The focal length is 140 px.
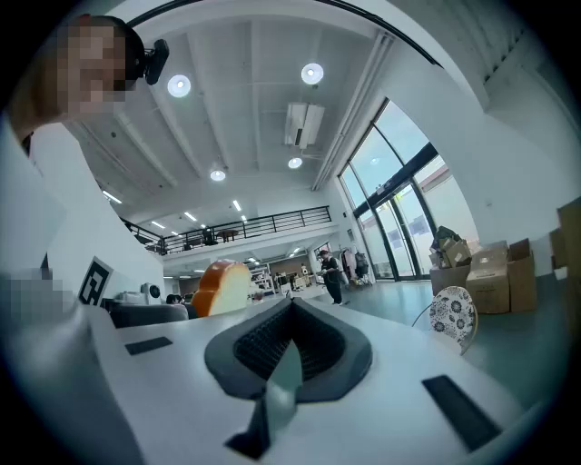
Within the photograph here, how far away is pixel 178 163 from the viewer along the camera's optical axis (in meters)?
4.460

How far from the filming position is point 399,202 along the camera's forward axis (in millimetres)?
3006

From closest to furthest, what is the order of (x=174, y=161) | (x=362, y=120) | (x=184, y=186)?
1. (x=362, y=120)
2. (x=174, y=161)
3. (x=184, y=186)

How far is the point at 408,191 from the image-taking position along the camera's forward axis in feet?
8.829

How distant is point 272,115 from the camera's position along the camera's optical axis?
151.14 inches

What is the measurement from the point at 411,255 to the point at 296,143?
4469mm

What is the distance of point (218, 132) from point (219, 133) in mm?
87

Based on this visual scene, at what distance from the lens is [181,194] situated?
220.11 inches

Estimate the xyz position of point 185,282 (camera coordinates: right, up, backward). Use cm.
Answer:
(-704.5, -344.8, -744.7)

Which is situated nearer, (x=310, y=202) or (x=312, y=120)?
(x=312, y=120)

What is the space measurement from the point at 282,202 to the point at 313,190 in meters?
1.654

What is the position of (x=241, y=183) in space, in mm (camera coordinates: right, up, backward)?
(-2411, 2301, -6111)

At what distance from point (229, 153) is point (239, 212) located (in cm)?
357.7

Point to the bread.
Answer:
[221,286]

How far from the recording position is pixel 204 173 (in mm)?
5504

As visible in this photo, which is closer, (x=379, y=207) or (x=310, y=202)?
(x=379, y=207)

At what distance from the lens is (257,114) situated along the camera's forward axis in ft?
11.587

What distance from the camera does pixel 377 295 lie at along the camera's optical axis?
3.020m
